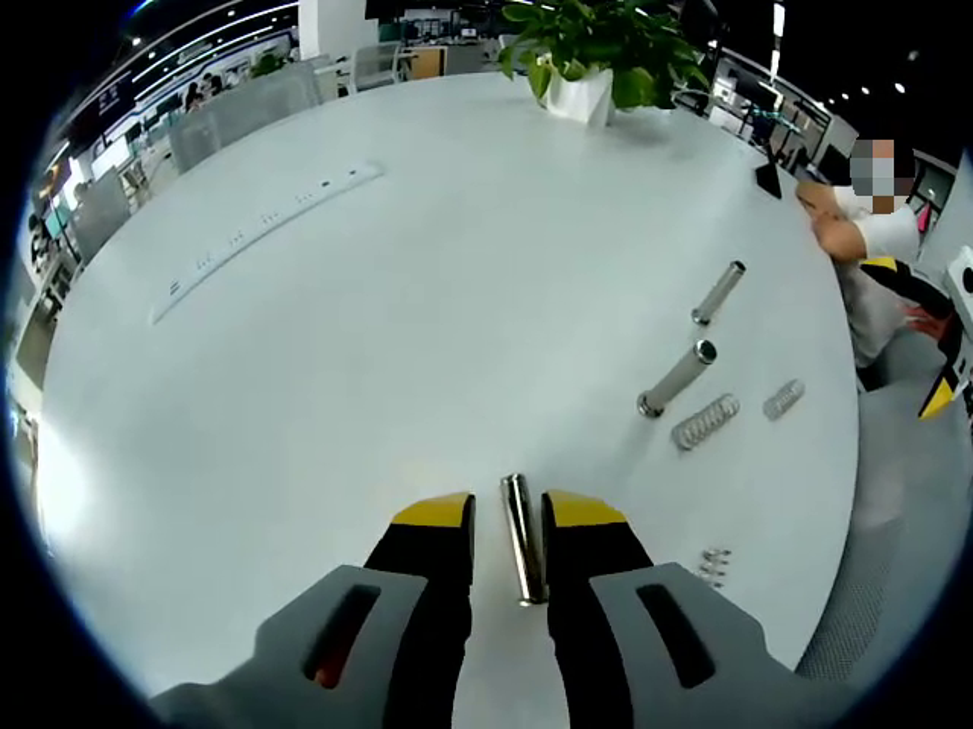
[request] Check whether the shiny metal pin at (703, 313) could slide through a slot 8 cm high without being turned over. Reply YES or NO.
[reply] YES
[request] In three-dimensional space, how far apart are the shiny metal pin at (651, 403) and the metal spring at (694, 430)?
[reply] ~3.2 cm
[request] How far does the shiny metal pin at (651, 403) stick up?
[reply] ~5.8 cm
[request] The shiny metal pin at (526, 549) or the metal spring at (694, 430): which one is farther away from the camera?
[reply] the metal spring
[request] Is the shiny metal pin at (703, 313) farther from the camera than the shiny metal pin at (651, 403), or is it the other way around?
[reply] the shiny metal pin at (703, 313)
